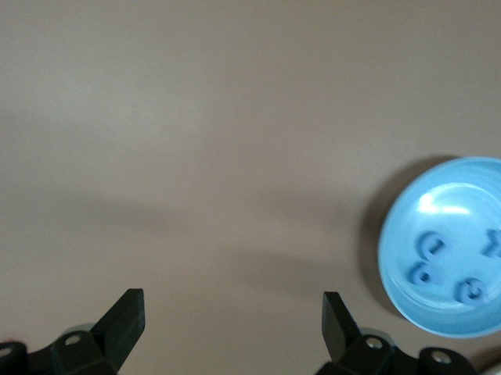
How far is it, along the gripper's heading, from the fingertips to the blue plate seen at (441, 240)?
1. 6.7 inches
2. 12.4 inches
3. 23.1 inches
1
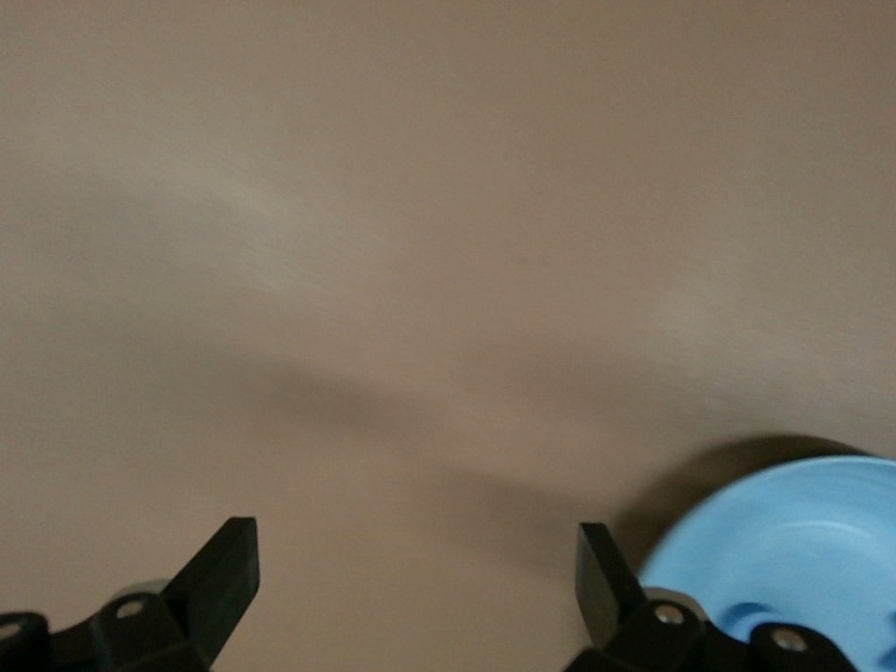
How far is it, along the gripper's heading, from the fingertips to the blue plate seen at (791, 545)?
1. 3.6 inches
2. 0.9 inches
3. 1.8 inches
1
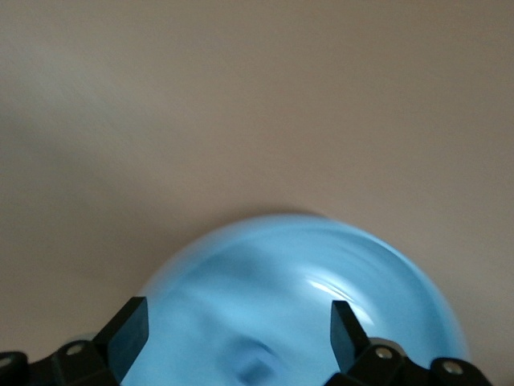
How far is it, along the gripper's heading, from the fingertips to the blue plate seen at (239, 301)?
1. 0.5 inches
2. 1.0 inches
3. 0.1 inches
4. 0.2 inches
2
